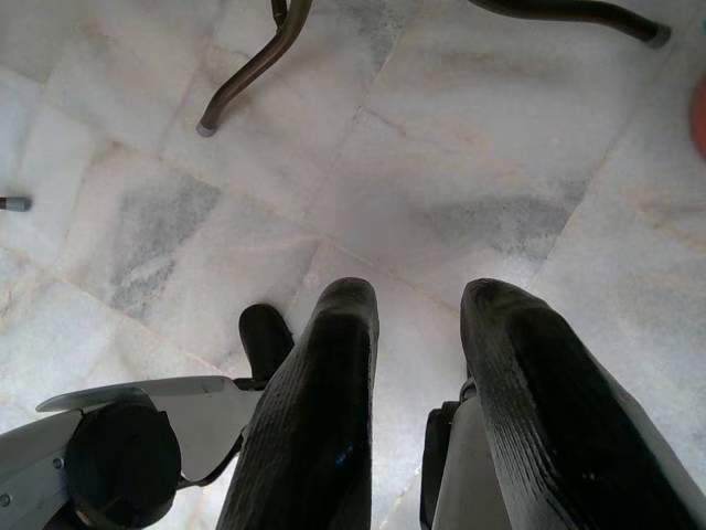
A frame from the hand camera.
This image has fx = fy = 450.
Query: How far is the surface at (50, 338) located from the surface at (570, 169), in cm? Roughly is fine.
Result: 86 cm
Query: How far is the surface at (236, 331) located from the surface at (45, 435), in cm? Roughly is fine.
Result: 42 cm
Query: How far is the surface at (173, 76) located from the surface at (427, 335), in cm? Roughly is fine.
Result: 57 cm
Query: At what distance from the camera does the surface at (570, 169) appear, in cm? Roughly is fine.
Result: 59 cm
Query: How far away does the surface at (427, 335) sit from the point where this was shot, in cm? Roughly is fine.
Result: 62 cm
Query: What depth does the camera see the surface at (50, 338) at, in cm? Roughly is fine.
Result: 76 cm
